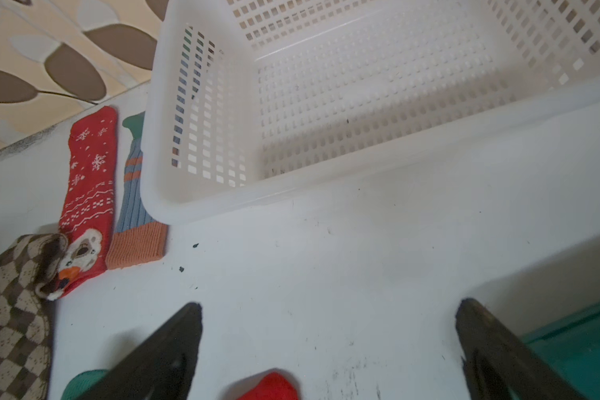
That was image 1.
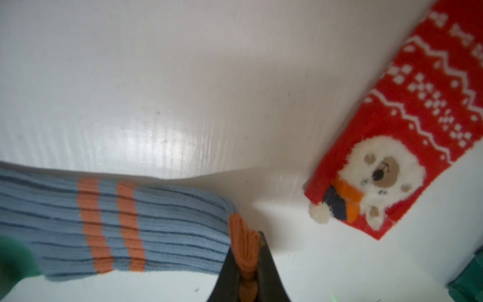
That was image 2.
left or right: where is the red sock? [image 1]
Left
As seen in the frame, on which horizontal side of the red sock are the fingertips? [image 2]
Left
